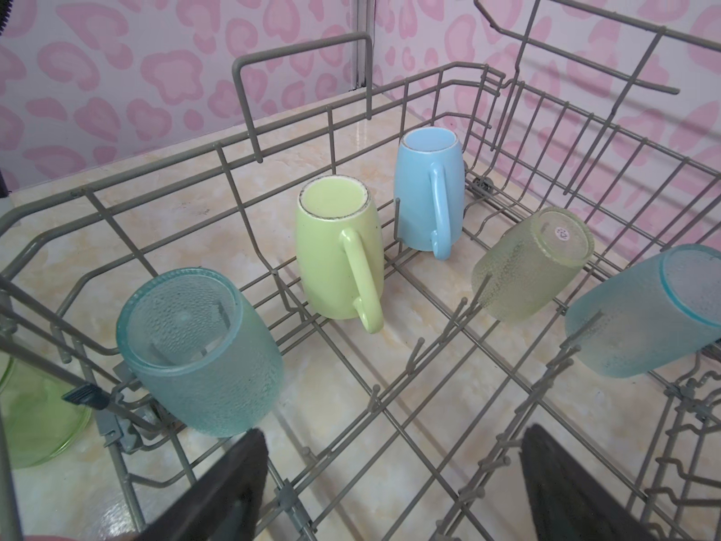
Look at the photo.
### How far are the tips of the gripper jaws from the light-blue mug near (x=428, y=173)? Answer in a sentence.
That's about 243 millimetres.

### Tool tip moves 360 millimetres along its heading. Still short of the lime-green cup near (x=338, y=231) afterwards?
no

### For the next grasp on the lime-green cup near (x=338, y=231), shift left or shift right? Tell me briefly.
Left!

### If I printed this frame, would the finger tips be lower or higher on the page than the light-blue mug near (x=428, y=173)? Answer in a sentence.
The finger tips are lower in the frame.

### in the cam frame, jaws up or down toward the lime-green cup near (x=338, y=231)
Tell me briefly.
Up from the camera's view.

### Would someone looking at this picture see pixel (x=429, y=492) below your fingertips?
Yes.

